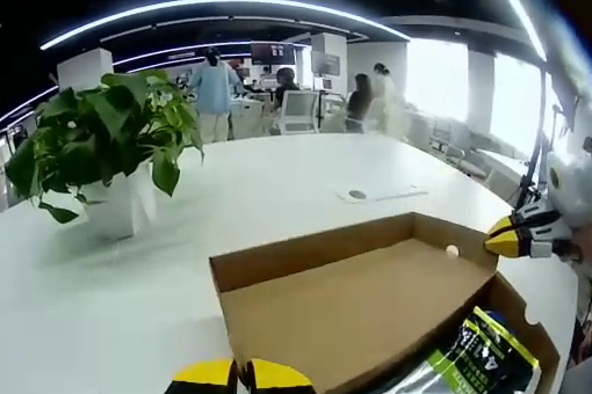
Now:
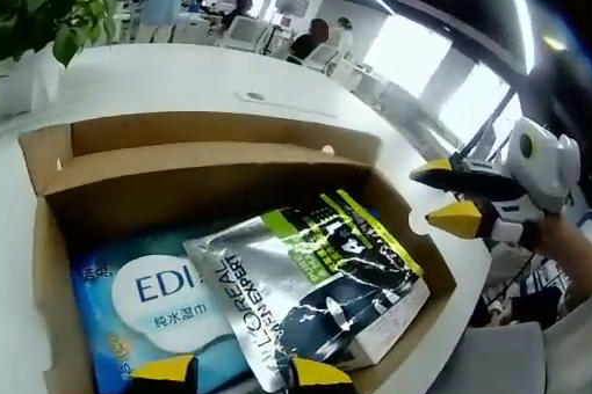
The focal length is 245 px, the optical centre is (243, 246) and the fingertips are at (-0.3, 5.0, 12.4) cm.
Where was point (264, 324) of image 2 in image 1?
out of view
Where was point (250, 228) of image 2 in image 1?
[422, 375]
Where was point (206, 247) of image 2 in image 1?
out of view
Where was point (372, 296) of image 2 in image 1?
out of view
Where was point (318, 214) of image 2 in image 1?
[465, 342]
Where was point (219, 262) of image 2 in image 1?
out of view
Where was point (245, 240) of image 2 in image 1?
[420, 386]
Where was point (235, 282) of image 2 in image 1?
out of view
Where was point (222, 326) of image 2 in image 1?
out of view
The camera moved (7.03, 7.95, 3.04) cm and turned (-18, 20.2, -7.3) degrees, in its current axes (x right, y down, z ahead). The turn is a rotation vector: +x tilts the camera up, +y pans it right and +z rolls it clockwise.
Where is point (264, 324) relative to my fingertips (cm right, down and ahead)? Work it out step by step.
Match in image 1: out of view, so can't triangulate
Depth by eye ≈ 13.8 cm
Right of the camera ≈ 1.2 cm
Down from the camera ≈ 4.6 cm
Offset = (right, down, depth) - fingertips = (1.2, 4.6, 13.8) - (-0.3, 5.0, 12.4) = (1.5, -0.4, 1.4) cm
Between the fingers? maybe
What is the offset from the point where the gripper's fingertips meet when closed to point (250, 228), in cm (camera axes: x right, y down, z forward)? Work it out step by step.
Match in image 1: (422, 375)
Lens distortion: too large to triangulate
Depth by eye ≈ 18.1 cm
Right of the camera = (x - centre x) · depth / focal length = (250 - 243) · 18.1 / 245 = 0.5 cm
Down from the camera = (y - centre y) · depth / focal length = (228 - 246) · 18.1 / 245 = -1.3 cm
Offset = (right, down, depth) - fingertips = (0.5, -1.3, 18.1) - (-0.3, 5.0, 12.4) = (0.8, -6.3, 5.7) cm
Between the fingers? no
